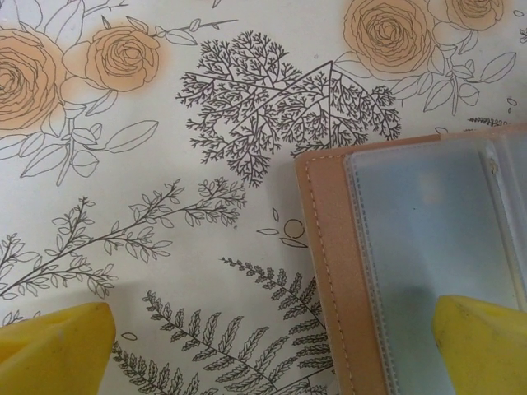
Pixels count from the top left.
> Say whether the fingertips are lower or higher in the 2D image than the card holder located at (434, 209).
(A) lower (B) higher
(A) lower
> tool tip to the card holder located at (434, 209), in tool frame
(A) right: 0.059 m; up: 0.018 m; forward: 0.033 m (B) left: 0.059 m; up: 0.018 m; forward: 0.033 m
(A) right: 0.059 m; up: 0.018 m; forward: 0.033 m
